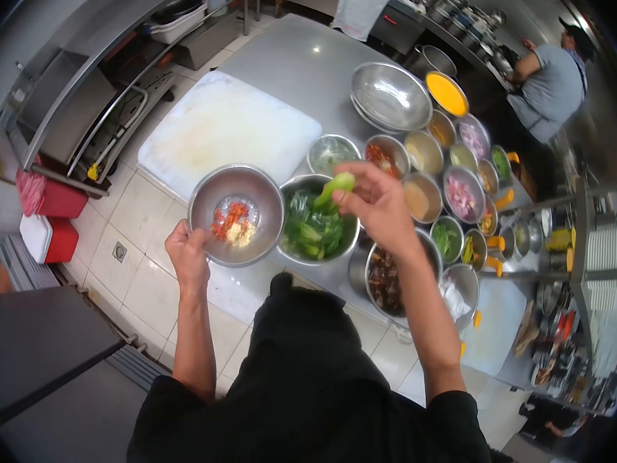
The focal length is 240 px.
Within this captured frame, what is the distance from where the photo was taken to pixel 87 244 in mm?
1064

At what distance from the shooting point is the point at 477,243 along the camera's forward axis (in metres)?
0.566

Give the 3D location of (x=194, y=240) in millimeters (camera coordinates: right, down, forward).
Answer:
(-158, 12, 302)

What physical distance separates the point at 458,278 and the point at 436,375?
0.408m

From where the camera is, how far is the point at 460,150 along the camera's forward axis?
1.935ft

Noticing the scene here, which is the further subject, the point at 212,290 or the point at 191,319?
the point at 212,290

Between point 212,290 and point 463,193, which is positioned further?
point 212,290

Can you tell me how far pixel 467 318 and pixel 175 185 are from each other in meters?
0.820

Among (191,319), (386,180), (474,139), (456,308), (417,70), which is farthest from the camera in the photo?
(417,70)

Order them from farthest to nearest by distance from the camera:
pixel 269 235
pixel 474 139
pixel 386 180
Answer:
pixel 474 139
pixel 269 235
pixel 386 180

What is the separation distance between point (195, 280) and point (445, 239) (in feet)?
1.950

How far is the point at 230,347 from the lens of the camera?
1445mm

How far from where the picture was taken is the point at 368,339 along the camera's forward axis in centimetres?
134.5

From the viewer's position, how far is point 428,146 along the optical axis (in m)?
0.574

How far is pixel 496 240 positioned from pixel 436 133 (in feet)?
1.207

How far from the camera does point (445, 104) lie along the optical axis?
21.07 inches

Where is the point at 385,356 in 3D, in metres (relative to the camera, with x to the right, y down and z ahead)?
(0.525, 0.841, 1.379)

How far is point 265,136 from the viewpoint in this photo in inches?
20.90

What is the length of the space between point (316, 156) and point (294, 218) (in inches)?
5.67

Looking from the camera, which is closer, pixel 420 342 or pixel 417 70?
pixel 420 342

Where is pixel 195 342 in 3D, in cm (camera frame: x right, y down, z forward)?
(-18.0, 17.9, 31.8)

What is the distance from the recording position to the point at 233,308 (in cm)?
131.0

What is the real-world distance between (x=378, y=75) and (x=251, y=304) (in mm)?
1301
